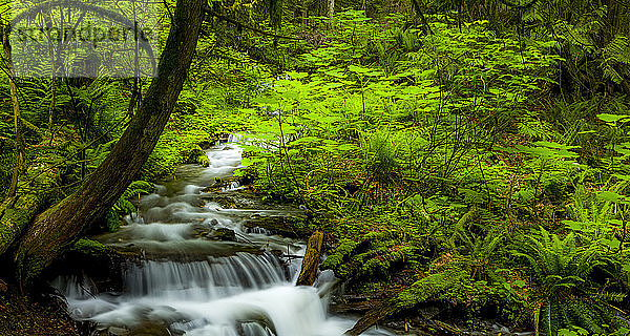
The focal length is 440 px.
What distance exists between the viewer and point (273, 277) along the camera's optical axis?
4.90m

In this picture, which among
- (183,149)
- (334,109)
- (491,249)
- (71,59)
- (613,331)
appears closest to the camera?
(613,331)

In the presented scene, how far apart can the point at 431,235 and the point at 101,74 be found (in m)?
4.49

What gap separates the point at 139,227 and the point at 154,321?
2.01 metres

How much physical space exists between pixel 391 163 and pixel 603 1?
6463 mm

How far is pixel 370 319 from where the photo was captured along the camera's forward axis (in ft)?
13.4

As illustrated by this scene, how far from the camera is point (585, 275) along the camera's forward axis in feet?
13.2

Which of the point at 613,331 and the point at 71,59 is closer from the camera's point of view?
the point at 613,331

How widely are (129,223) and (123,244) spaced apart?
86 cm

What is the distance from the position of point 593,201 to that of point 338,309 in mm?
3208

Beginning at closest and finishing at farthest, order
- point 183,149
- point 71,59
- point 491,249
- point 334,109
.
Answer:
1. point 491,249
2. point 71,59
3. point 334,109
4. point 183,149

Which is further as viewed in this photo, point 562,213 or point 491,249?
point 562,213

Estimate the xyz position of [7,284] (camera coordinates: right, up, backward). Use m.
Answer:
(-2.40, -0.91, -3.41)

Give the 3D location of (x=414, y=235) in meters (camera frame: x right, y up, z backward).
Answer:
(1.14, -0.78, -5.02)

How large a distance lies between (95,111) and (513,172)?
5573mm

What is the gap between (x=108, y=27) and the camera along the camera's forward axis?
5.92 meters

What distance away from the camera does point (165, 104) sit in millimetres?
3271

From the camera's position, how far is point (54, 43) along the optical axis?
561cm

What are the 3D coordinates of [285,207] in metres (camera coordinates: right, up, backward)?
(-0.46, -0.60, -6.66)

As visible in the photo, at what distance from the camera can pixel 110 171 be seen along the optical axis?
337 centimetres

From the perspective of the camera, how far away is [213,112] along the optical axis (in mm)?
10352

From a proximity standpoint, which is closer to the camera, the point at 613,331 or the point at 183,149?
the point at 613,331

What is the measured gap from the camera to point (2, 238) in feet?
11.2
